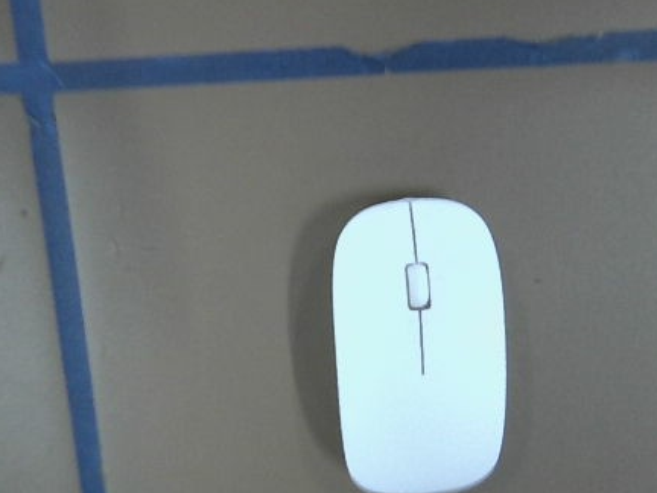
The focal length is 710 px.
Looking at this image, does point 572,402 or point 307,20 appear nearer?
point 307,20

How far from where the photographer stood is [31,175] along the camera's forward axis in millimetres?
243

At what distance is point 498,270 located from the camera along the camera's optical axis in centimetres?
24.3

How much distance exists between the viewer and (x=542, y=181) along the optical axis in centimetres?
25.0

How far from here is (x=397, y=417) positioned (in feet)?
0.82

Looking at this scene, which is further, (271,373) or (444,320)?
(271,373)

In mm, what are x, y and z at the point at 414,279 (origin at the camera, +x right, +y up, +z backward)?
(29, -11, -240)

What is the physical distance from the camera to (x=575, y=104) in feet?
0.80

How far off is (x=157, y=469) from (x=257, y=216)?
0.360ft

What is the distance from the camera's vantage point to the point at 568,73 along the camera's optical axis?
0.791ft

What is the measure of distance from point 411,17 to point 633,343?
0.467 feet

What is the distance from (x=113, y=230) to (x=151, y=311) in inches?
1.28

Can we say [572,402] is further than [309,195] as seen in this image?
Yes

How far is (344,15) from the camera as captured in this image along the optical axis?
23.4 cm

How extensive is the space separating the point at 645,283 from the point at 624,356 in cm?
2.9

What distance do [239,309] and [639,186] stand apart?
0.480ft

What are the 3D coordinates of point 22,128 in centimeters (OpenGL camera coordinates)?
(-10.4, 4.0, -23.9)

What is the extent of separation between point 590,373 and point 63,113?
0.694 feet

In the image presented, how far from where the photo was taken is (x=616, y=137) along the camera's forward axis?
0.810 ft

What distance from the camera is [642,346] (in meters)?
0.27

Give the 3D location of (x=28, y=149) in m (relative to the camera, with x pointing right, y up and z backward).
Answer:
(-0.103, 0.033, -0.240)
